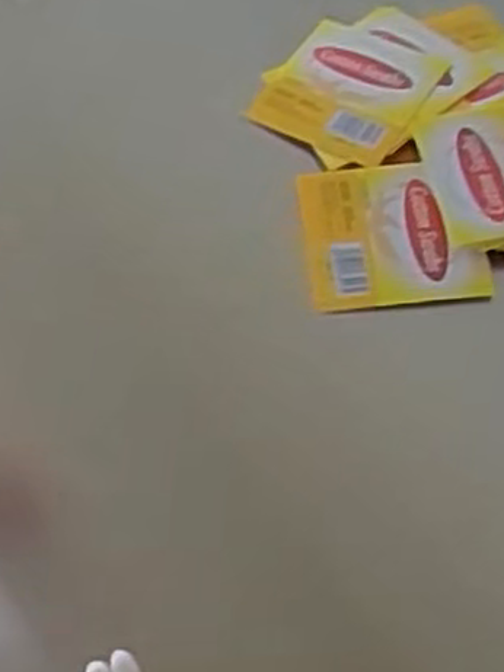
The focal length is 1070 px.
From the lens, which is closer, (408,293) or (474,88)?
(408,293)

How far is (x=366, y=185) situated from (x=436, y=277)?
0.101 feet

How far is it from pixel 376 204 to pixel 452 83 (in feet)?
0.153

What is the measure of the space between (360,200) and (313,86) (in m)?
0.039

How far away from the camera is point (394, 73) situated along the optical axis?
0.291 metres

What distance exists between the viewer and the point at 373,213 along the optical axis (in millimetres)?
268

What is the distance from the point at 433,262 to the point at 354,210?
24 mm

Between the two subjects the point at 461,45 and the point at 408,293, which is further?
the point at 461,45

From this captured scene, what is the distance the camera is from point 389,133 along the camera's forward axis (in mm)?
281

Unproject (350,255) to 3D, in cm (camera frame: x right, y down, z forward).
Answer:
(2.4, -2.0, 26.3)

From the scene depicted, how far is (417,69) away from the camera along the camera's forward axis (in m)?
0.294

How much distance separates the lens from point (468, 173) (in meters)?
0.272

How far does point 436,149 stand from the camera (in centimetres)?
27.6

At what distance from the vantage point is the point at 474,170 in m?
0.272

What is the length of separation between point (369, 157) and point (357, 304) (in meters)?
0.043

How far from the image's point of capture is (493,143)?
0.909 feet

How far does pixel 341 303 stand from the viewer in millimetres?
258

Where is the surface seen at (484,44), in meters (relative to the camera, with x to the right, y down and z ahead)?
(0.064, -0.080, 0.298)

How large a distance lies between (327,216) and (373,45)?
56 mm

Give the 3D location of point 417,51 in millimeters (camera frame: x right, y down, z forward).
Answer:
(45, -78, 297)

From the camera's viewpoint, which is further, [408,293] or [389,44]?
[389,44]
